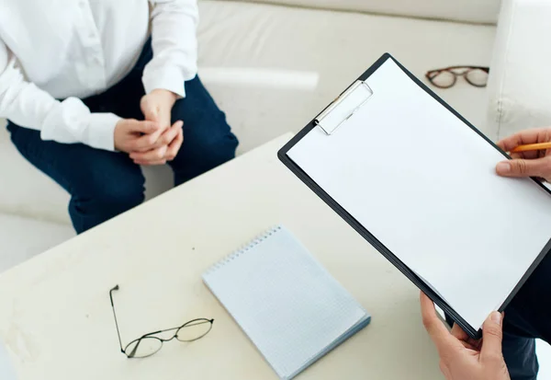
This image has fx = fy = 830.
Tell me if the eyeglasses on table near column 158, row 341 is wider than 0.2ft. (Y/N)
Y
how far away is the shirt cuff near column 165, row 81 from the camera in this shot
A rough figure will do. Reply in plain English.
As far as I can tell, the shirt cuff near column 165, row 81 is 5ft from the camera.
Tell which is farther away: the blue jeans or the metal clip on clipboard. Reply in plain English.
Comparing the blue jeans with the metal clip on clipboard, the object at greater depth is the blue jeans.
